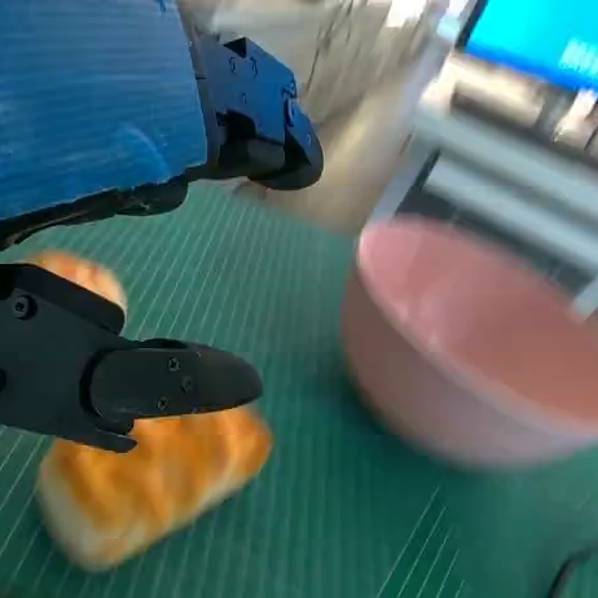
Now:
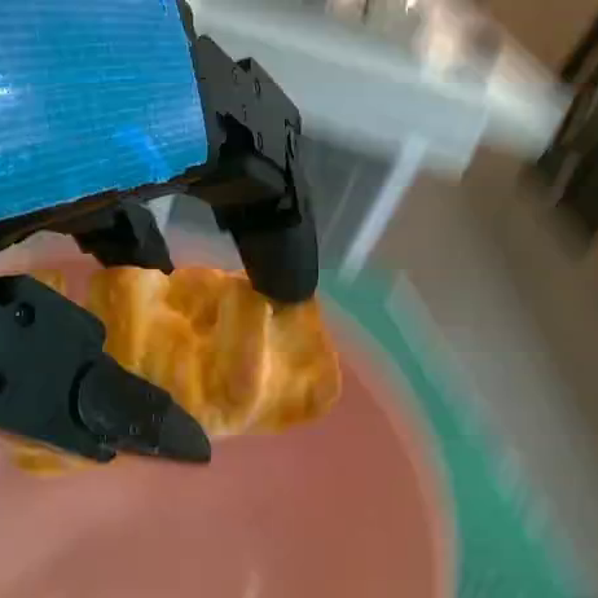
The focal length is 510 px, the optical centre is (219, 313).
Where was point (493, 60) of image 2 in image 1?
out of view
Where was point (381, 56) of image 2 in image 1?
[592, 190]
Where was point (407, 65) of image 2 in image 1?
out of view
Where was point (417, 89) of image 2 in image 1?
out of view
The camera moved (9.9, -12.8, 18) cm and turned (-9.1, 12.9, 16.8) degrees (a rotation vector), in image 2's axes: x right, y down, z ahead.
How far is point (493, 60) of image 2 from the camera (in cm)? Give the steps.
In image 1: out of view, so can't triangulate
Depth by eye ~ 95.0 cm
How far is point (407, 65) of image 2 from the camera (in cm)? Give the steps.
In image 1: out of view, so can't triangulate
Depth by eye ~ 86.7 cm
